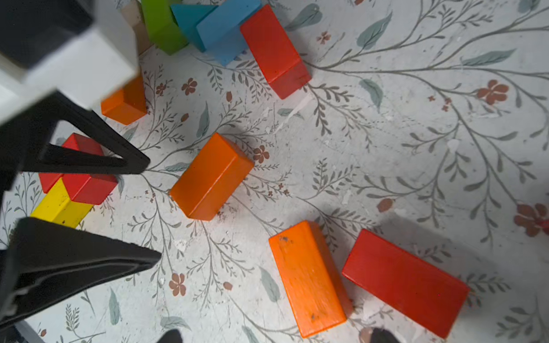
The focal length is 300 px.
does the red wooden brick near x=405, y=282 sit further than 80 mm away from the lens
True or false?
true
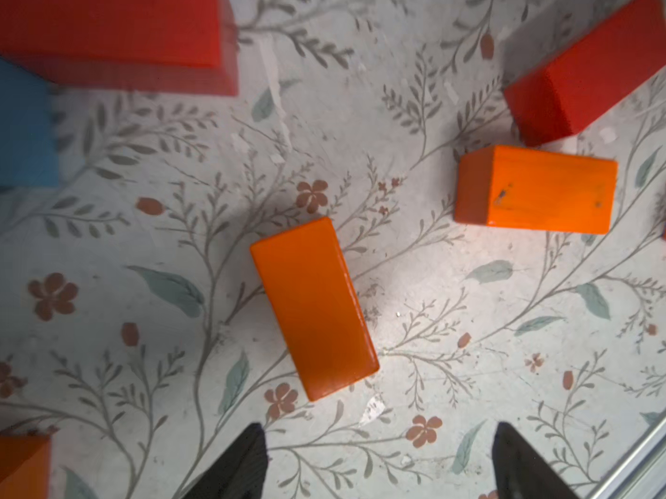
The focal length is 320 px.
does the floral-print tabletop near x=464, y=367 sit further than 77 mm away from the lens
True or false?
true
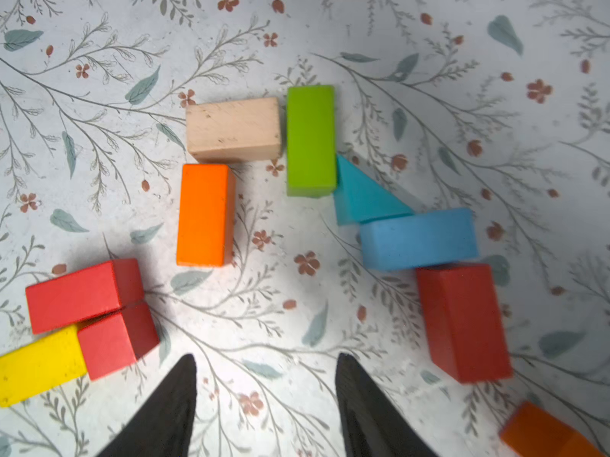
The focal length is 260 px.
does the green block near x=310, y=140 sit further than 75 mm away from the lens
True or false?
true
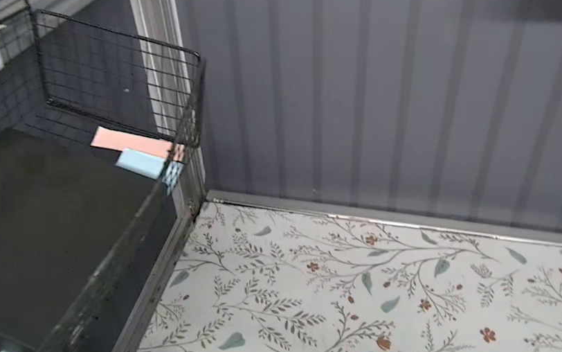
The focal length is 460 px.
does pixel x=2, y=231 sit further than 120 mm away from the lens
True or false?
true
